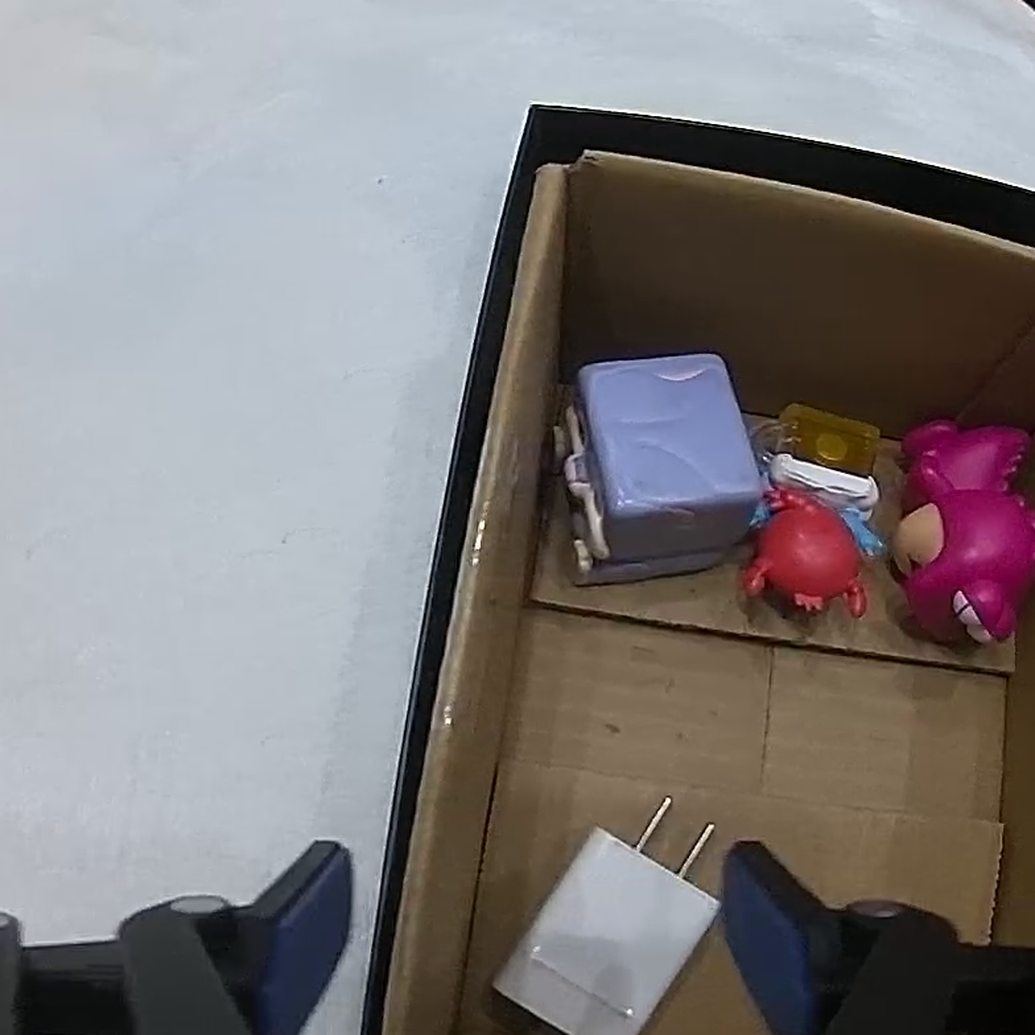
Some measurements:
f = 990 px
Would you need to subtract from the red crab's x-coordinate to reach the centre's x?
yes
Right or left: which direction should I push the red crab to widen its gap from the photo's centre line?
right
